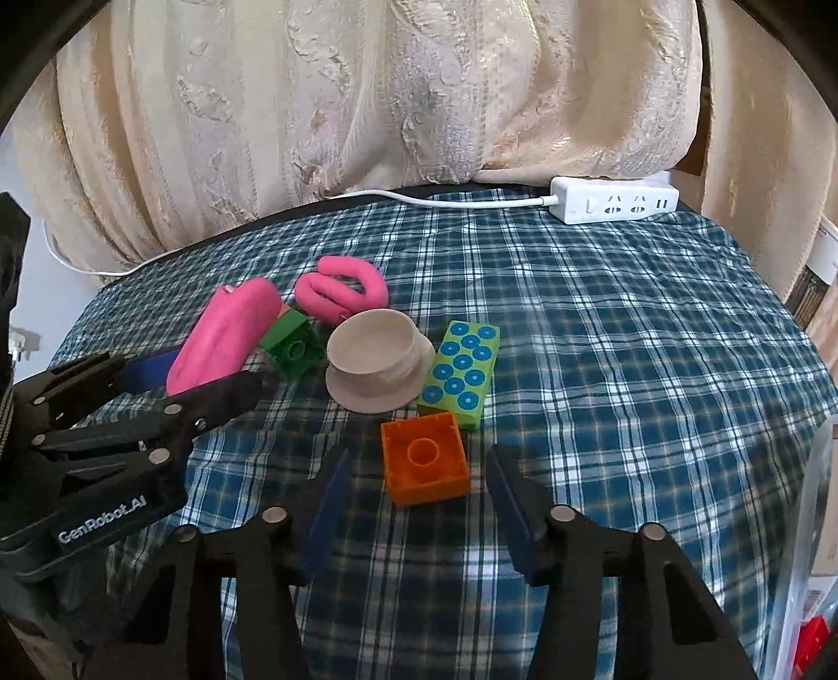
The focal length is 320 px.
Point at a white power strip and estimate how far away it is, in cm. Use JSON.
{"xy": [613, 205], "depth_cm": 26.5}
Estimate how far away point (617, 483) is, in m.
0.122
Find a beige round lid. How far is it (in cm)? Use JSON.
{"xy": [374, 360], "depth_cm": 16.3}
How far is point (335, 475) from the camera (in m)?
0.102
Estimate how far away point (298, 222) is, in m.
0.369
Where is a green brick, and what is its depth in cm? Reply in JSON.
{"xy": [290, 351], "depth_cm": 18.0}
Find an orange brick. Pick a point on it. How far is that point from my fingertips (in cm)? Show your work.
Where the fingertips would meet: at (424, 458), depth ~ 12.9 cm
Orange brick: at (425, 466), depth ~ 12.0 cm
Ahead = object depth - fingertip depth = 12.0 - 12.9 = -0.9 cm
Right of the fingertips ~ 0.0 cm
Down from the fingertips ~ 0.1 cm
Total distance = sqrt(ahead**2 + right**2 + down**2) = sqrt((-0.9)**2 + 0.0**2 + 0.1**2) = 0.9 cm
